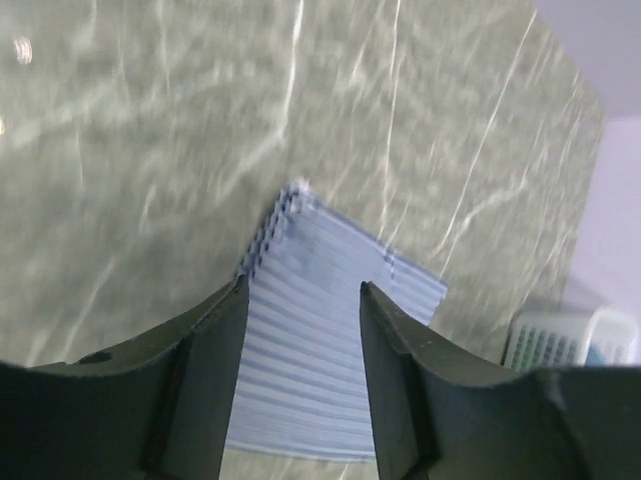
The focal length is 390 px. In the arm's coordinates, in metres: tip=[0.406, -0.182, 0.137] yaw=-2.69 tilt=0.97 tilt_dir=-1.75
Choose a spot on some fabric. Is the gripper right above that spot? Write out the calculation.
Fabric: pixel (301, 405)
Going straight down, the gripper lands at: (180, 247)
Error right in the picture ≈ 0.097 m
Error up in the picture ≈ -0.145 m
Picture right, in the arm's axes = (cos(yaw), sin(yaw)) = (cos(-2.69), sin(-2.69)) = (-0.900, -0.436)
Picture up, in the arm's axes = (-sin(yaw), cos(yaw)) = (0.436, -0.900)
Move = error right * picture right + error up * picture up = 0.097 * (-0.900, -0.436) + (-0.145) * (0.436, -0.900) = (-0.151, 0.088) m
New position = tip + move = (0.406, -0.182) + (-0.151, 0.088) = (0.255, -0.094) m
Distance to move = sqrt((-0.151)^2 + 0.088^2) = 0.175 m
Lined up (within 0.02 m)? 0.175 >= 0.02, so no
